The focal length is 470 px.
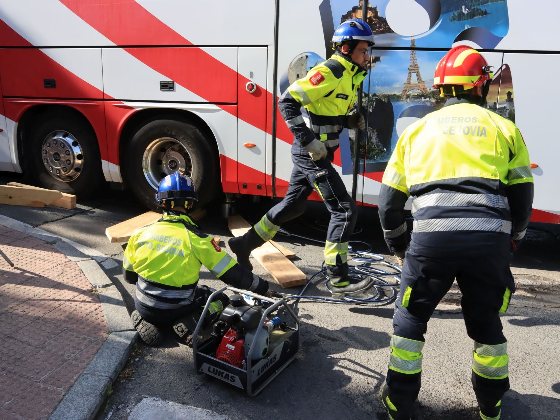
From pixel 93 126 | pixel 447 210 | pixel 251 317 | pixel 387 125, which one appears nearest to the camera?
pixel 447 210

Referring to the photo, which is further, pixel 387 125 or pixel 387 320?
pixel 387 125

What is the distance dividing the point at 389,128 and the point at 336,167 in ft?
2.31

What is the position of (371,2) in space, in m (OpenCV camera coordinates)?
(0.94, -2.12, 4.79)

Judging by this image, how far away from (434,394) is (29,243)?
13.6 feet

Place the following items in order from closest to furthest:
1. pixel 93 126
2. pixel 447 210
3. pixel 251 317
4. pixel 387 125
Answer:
pixel 447 210 < pixel 251 317 < pixel 387 125 < pixel 93 126

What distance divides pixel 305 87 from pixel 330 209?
110cm

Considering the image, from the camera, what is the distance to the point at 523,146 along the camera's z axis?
2.36 metres

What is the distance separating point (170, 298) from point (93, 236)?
274 cm

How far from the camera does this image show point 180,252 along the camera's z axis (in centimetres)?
314

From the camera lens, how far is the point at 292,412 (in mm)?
2729

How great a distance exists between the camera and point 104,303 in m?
3.78

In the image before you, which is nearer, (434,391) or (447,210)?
(447,210)

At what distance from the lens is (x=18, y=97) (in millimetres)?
6295

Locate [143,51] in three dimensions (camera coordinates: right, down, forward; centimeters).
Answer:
(-161, -187, 559)

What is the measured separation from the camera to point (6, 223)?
5410mm

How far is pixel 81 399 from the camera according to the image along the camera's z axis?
2686 millimetres

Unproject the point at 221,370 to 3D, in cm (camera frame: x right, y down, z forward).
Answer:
(-35, 96, 284)

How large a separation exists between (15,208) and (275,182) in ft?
11.4

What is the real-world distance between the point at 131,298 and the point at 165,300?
1.08 m

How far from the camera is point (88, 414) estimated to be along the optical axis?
102 inches

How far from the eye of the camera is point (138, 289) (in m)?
3.32

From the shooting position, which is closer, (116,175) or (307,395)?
(307,395)
